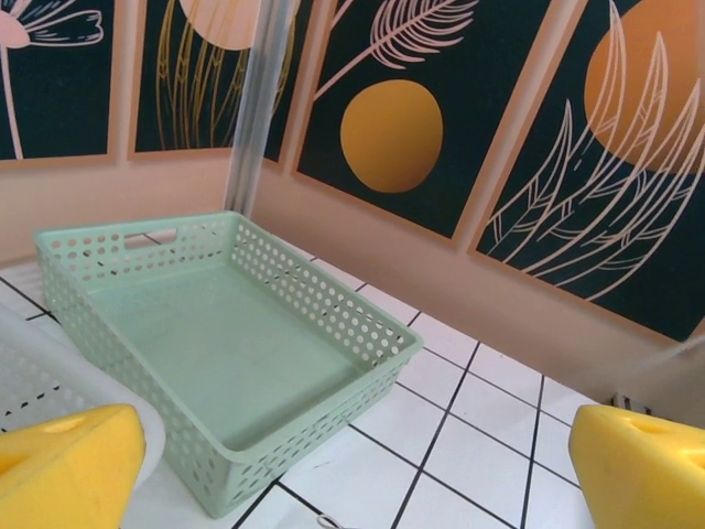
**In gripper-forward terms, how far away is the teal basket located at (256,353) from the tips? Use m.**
The teal basket located at (256,353): 0.325 m.

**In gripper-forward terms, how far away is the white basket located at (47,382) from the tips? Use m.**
The white basket located at (47,382): 0.149 m.

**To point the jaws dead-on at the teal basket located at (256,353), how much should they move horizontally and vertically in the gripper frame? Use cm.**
In the gripper's frame, pointing the fingers straight at the teal basket located at (256,353) calls for a shift of 10.9 cm to the left and 23.1 cm down.

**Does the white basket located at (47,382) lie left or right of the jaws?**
Looks like left.

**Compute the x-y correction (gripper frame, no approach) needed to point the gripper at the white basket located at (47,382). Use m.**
Go 0.200 m to the left and 0.121 m down.

